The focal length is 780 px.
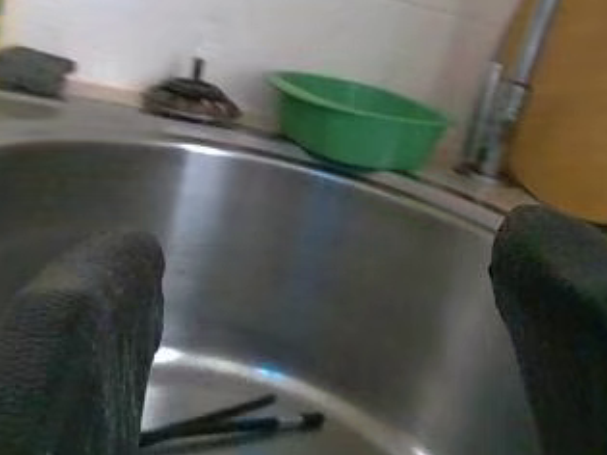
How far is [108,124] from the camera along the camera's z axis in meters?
0.51

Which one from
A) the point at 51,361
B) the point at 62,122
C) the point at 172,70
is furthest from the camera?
the point at 172,70

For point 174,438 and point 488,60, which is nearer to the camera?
point 174,438

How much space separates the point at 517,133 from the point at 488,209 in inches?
4.37

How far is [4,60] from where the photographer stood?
1.667 ft

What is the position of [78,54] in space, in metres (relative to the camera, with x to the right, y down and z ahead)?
(-0.167, -0.128, 0.561)

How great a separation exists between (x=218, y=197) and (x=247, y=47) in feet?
0.48

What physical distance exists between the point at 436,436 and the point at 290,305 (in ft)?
0.42

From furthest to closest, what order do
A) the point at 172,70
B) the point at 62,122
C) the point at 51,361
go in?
the point at 172,70, the point at 62,122, the point at 51,361

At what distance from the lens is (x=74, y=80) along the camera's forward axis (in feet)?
1.85

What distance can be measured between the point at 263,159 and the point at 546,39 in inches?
8.94

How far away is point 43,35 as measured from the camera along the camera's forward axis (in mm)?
548

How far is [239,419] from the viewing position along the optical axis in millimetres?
527

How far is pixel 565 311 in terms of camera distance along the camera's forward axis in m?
0.08

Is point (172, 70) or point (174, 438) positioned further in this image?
point (172, 70)

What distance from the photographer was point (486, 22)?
66.0cm

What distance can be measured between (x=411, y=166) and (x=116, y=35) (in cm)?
23.7

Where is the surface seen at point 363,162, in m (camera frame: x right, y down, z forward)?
(0.041, -0.045, 0.542)

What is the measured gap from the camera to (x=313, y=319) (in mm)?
543

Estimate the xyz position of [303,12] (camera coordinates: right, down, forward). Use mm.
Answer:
(0, -170, 608)

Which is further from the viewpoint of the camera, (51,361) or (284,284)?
(284,284)

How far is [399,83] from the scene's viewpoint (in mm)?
659

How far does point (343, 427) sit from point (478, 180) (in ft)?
0.68
